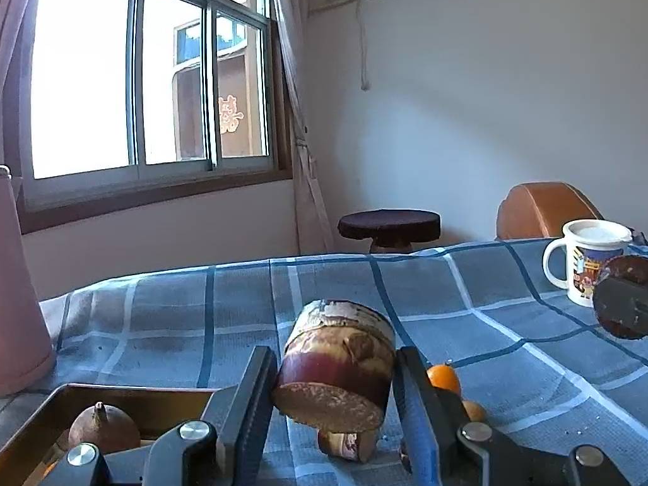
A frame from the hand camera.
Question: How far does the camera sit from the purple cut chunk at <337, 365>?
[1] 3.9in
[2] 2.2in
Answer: [1] 3.9in

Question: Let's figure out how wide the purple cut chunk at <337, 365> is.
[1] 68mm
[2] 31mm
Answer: [2] 31mm

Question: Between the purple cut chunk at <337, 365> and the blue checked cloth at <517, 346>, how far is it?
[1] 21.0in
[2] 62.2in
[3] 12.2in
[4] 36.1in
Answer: [3] 12.2in

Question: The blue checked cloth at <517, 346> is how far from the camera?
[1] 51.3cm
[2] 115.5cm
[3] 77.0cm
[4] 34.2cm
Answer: [4] 34.2cm

